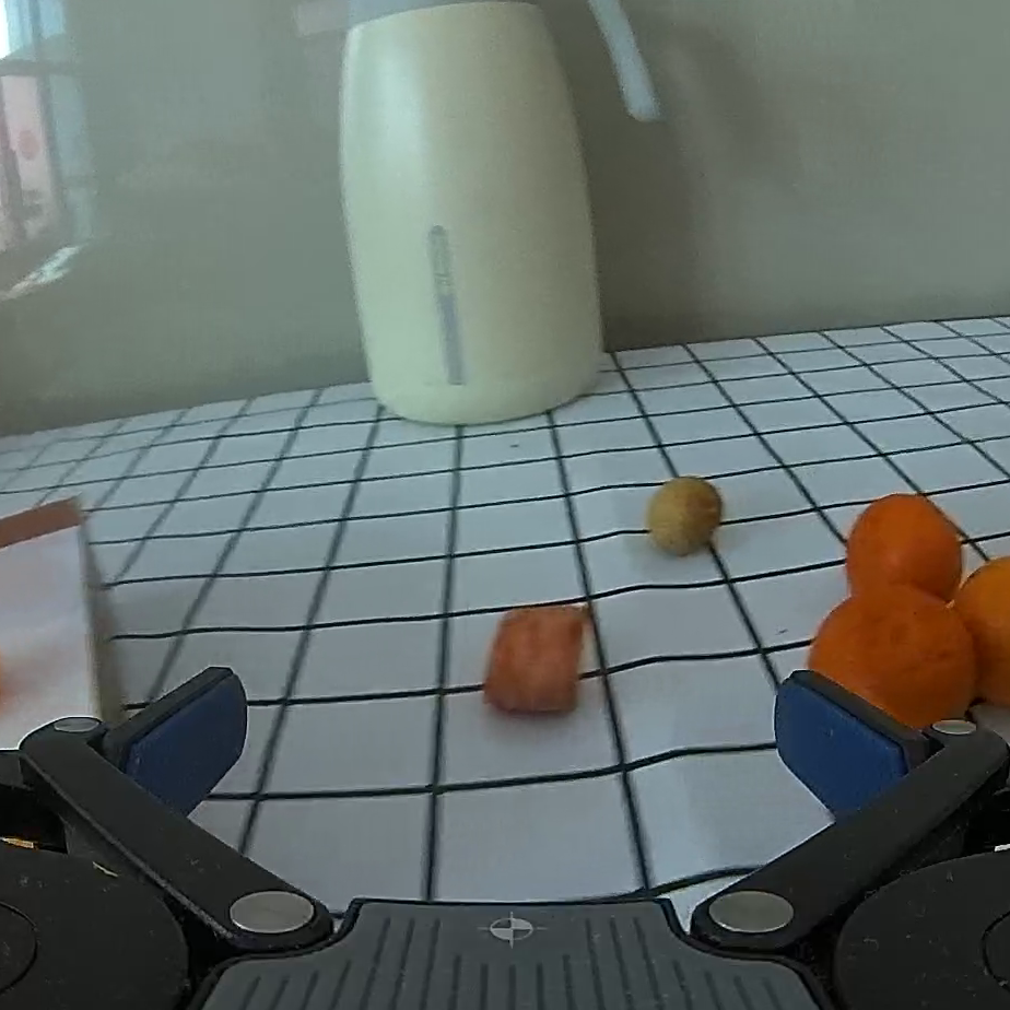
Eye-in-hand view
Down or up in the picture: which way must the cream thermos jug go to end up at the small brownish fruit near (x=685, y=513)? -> down
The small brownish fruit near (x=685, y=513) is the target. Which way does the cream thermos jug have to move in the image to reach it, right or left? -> right
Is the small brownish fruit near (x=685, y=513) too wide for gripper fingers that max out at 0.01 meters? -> Yes.
